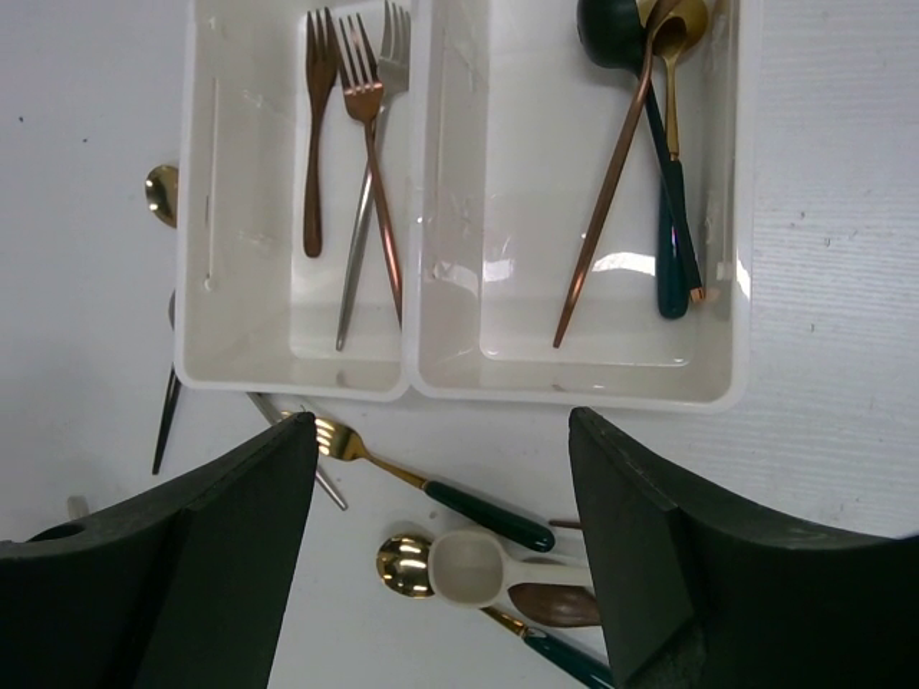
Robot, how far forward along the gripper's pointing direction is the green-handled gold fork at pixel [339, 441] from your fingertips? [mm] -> Approx. 114mm
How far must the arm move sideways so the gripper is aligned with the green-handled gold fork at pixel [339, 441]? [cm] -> 7.6cm left
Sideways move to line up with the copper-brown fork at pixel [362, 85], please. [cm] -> 5.7cm left
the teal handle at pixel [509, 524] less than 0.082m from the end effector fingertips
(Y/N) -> N
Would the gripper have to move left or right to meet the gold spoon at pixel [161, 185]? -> Left
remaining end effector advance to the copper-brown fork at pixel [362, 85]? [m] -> Approx. 0.278m
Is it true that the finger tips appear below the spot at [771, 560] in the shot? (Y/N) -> N
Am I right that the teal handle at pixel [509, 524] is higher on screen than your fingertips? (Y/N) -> N
